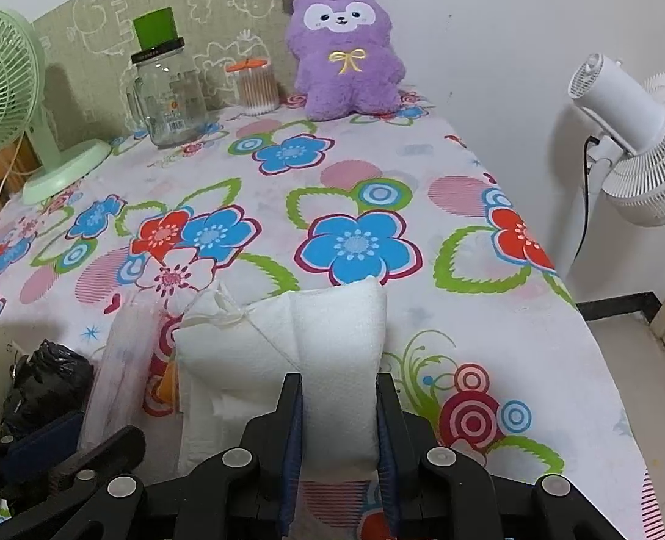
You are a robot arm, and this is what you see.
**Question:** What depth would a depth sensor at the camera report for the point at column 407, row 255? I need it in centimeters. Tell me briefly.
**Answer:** That's 23.7 centimeters.

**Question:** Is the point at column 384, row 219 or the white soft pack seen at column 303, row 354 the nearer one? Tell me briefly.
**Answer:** Should be the white soft pack seen at column 303, row 354.

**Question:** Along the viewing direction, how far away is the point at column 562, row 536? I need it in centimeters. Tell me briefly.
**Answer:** I'd estimate 4.7 centimeters.

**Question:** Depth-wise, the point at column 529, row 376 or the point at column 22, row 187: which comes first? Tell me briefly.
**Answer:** The point at column 529, row 376 is in front.

